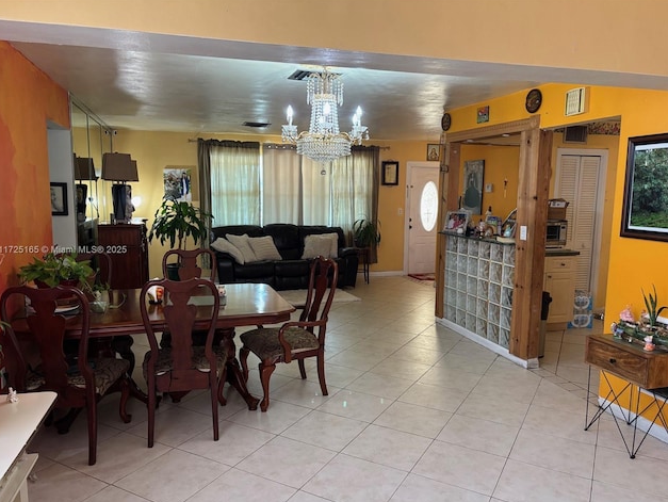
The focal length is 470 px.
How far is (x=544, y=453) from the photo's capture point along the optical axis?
106 inches

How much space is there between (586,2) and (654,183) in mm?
1377

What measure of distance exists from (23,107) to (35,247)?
912 millimetres

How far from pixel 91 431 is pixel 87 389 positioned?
0.73 ft

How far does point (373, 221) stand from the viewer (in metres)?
8.02

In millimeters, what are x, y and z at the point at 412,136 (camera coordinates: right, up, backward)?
(1265, 1830, -7545)

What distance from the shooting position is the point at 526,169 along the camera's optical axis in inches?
158

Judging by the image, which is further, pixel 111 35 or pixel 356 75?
pixel 356 75

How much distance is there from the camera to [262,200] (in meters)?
7.54

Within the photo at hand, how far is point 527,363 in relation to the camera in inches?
159

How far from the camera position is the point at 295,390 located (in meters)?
3.52

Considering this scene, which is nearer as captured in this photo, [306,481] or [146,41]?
[146,41]

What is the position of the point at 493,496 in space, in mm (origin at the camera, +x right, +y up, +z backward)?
(782, -1199, -2303)

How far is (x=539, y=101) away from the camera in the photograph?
380 cm

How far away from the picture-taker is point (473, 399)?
341 cm

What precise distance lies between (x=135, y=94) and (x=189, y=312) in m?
2.63

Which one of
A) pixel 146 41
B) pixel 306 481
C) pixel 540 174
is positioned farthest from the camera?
pixel 540 174

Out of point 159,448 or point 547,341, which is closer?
point 159,448

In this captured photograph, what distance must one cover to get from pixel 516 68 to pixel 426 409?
223 centimetres

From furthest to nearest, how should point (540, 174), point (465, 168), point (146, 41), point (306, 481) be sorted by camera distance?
point (465, 168) → point (540, 174) → point (306, 481) → point (146, 41)

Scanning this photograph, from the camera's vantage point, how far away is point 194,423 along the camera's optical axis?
9.85 ft

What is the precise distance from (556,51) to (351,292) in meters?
5.27

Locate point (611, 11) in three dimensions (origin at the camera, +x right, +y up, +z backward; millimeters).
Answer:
(1212, 1049, -2061)
